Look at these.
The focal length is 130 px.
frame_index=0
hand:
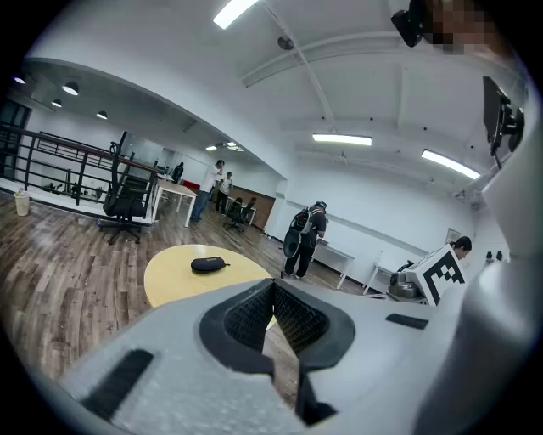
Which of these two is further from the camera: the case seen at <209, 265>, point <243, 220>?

Point <243, 220>

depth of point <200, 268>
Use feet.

1.5 feet

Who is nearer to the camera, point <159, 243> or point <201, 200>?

Point <159, 243>

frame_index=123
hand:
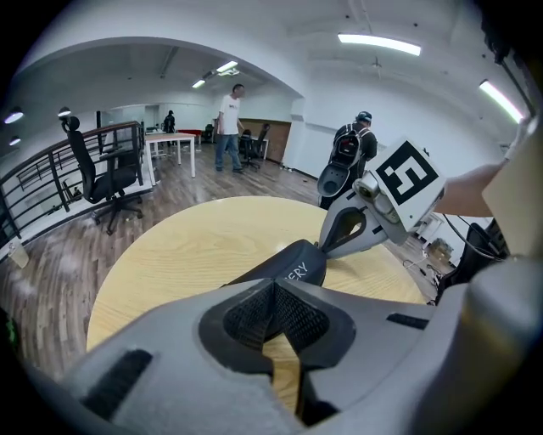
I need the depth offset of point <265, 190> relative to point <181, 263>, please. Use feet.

6.8 feet

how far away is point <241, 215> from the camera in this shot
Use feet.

0.9 feet

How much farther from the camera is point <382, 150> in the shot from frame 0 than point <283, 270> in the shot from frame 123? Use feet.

7.6 feet

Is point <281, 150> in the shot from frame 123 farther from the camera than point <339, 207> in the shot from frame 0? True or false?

True

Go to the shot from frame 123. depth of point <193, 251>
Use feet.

0.6 feet

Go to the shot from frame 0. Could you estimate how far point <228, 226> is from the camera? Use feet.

13.2 feet

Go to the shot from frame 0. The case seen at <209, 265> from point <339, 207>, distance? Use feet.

12.4 feet

